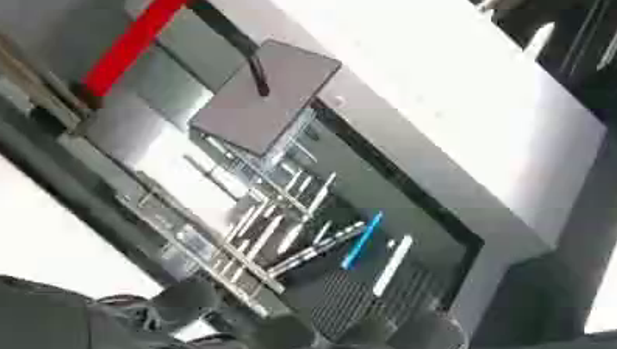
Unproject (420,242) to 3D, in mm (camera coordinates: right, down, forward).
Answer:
(653, 399, 3954)

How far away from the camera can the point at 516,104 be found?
362.2 centimetres

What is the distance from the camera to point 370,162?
12.542 feet

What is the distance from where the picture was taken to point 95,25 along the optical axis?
12.216 feet

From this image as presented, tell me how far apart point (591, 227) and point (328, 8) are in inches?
66.48

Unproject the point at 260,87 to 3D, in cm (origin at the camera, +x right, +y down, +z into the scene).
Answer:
(-10.9, -19.6, 151.2)

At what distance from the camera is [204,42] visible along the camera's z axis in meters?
3.897

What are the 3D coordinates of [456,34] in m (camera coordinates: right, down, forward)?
(0.792, -0.753, 3.612)

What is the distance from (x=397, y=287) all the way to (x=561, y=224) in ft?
3.172

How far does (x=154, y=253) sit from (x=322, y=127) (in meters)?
1.240

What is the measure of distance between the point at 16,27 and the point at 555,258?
2.791 meters

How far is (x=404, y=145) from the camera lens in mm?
3538

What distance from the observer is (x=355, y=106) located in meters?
3.529

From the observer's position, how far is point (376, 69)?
338.1 centimetres

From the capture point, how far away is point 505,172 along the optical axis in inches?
136.58

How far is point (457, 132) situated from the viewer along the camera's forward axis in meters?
3.440

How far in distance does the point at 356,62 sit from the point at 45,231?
1.651 m

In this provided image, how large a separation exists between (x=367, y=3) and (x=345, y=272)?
1.497 metres
